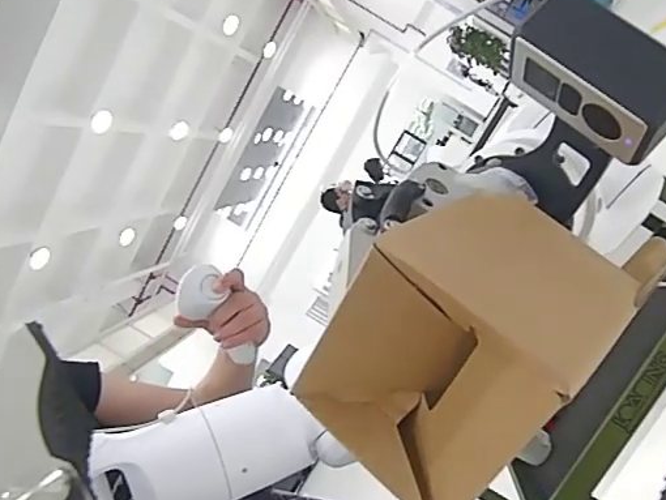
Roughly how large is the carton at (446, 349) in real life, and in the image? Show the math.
True size: about 12.5 cm
Edges: (352, 453), (559, 226)
Size in pixels = sqrt((559 - 352)^2 + (453 - 226)^2) = 307 px
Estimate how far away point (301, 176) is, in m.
6.363
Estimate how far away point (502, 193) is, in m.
0.273
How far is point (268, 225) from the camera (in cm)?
647.2
